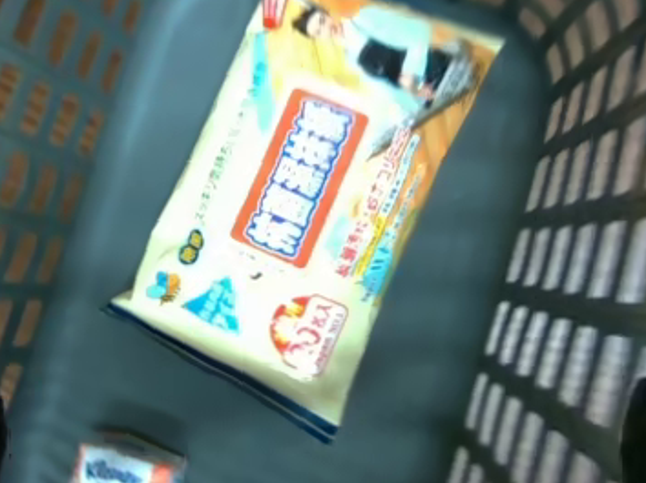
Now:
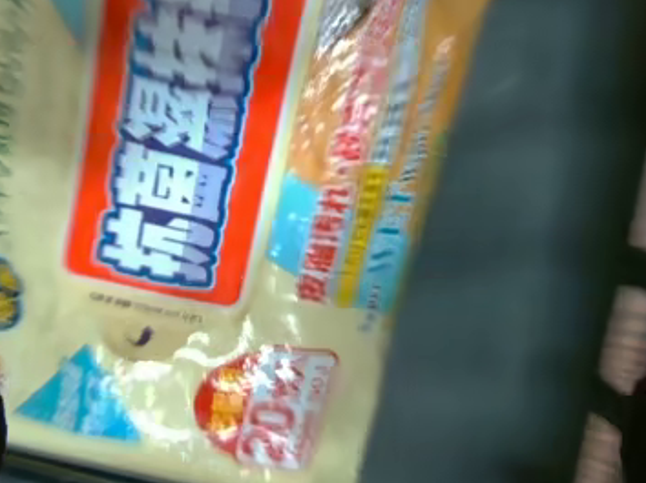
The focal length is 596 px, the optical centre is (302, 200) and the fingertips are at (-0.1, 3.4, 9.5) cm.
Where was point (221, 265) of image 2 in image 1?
[301, 247]
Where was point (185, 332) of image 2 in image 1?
[276, 277]
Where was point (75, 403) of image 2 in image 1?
[213, 306]
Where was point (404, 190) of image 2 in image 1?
[393, 231]
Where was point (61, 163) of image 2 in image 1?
[240, 188]
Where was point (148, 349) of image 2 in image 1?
[258, 282]
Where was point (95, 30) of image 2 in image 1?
[271, 134]
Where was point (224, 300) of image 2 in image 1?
[299, 265]
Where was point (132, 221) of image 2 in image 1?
[265, 219]
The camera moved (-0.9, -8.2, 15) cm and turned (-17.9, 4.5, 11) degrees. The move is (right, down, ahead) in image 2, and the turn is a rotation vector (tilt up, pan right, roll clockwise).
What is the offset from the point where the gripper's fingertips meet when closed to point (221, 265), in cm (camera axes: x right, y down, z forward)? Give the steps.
Same point in image 1: (301, 247)
Lens distortion: small
Without the rotation = (301, 247) rotated by (17.9, -4.5, -11) degrees = (244, 63)
Parallax in y = 63 - 265 = -202 px
Pixels from centre = 63 - 200 = -137 px
Depth = (focal length * move down - pixels from centre * move ahead) / parallax = (596 * (-8.2) - (-137) * 15) / (-202) = (-4887.2 - (-2055)) / (-202) = -2832.2 / (-202) = 14.0 cm
Right of the camera = (x - centre x) * depth / focal length = (221 - 302) * 14.0 / 596 = -1.9 cm
Down from the camera = (y - centre y) * depth / focal length = (265 - 200) * 14.0 / 596 = 1.5 cm
From the fingertips = (right, down, depth) - fingertips = (-1.9, 1.5, 14.0) - (-0.1, 3.4, 9.5) = (-1.8, -1.9, 4.5) cm
Is that point where the fingertips would close? no
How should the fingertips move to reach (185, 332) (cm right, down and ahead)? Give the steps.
Same point in image 1: (276, 277)
Lens distortion: small
Without the rotation = (276, 277) rotated by (17.9, -4.5, -11) degrees = (226, 98)
Parallax in y = 98 - 332 = -234 px
Pixels from centre = 98 - 200 = -102 px
Depth = (focal length * move down - pixels from centre * move ahead) / parallax = (596 * (-8.2) - (-102) * 15) / (-234) = (-4887.2 - (-1530)) / (-234) = -3357.2 / (-234) = 14.3 cm
Right of the camera = (x - centre x) * depth / focal length = (185 - 302) * 14.3 / 596 = -2.8 cm
Down from the camera = (y - centre y) * depth / focal length = (332 - 200) * 14.3 / 596 = 3.2 cm
From the fingertips = (right, down, depth) - fingertips = (-2.8, 3.2, 14.3) - (-0.1, 3.4, 9.5) = (-2.7, -0.2, 4.8) cm
Is that point where the fingertips would close? no
